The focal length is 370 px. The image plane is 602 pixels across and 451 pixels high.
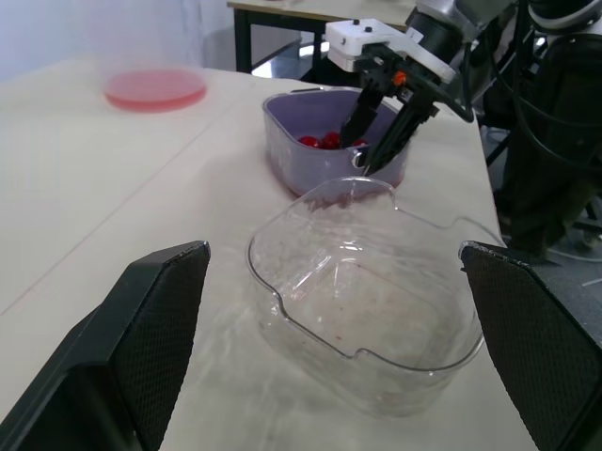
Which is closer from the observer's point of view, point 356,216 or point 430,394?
point 430,394

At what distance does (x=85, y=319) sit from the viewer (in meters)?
0.06

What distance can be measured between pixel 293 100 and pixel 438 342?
328 millimetres

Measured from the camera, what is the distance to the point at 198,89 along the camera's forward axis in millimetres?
614

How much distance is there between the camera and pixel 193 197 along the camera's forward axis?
396mm

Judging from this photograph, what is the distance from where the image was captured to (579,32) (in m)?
0.35

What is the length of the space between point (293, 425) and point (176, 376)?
17.4cm

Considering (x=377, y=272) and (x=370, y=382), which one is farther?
(x=377, y=272)

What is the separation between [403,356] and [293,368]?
80mm

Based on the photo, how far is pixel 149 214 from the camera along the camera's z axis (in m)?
0.37

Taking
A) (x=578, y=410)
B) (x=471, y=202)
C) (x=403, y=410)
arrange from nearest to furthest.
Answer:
(x=578, y=410) → (x=403, y=410) → (x=471, y=202)

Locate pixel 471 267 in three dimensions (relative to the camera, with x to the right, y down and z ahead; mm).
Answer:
(44, 10, 98)

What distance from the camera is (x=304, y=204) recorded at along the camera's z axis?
34.6cm

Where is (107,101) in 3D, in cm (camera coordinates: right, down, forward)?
(-31.5, -20.5, 58.3)

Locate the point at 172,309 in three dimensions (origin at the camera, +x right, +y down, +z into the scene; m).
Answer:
(-0.027, 0.016, 0.074)

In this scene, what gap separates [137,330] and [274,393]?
0.651 ft

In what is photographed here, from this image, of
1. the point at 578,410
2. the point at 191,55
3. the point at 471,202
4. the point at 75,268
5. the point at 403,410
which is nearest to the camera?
the point at 578,410

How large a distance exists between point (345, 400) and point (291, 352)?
4.9cm

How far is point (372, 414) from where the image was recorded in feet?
0.76

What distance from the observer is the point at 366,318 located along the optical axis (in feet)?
0.95

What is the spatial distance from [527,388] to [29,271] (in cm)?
36.0

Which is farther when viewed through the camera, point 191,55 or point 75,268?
point 191,55

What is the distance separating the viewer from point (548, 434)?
66 millimetres
